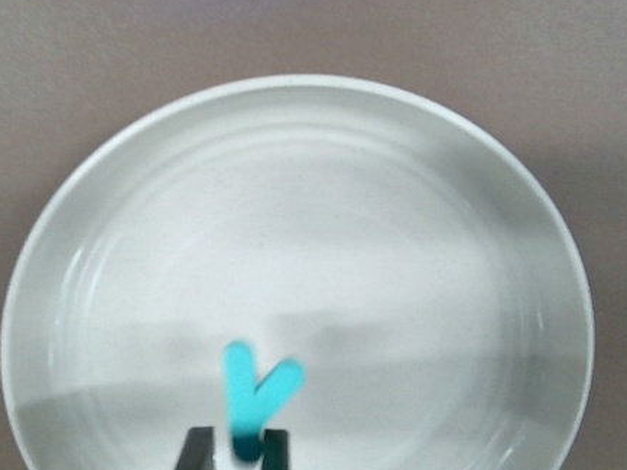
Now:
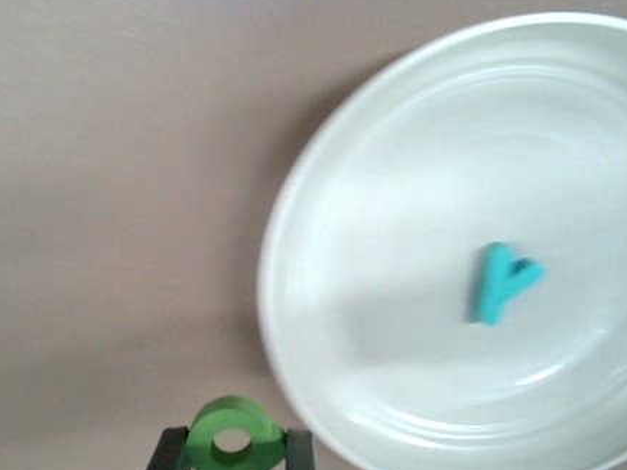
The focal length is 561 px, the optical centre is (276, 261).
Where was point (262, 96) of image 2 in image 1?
[30, 137]
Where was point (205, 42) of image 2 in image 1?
out of view
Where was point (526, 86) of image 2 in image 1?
[319, 154]
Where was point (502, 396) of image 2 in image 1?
out of view
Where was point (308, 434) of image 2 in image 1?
on the gripper
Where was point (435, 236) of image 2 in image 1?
[224, 311]
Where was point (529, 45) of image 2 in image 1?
[314, 110]
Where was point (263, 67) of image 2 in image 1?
[32, 106]
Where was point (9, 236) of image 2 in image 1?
out of view
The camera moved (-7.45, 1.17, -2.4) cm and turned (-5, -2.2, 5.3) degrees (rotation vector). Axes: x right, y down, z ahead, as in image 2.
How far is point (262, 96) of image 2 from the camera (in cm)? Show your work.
Same point in image 1: (30, 137)
Lens distortion: small
With the camera's turn undone = (30, 137) rotated by (5, 2.2, -5.3) degrees = (38, 110)
Parallax in x = 38 - 262 = -224 px
Pixels from centre = 38 - 276 = -238 px
Depth = (focal length * move right - pixels from centre * move ahead) / parallax = (561 * (-7.45) - (-238) * (-2.4)) / (-224) = (-4179.45 - 571.2) / (-224) = -4750.65 / (-224) = 21.2 cm
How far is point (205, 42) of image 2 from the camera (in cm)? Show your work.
Same point in image 1: out of view, so can't triangulate
Depth by eye ~ 20.4 cm
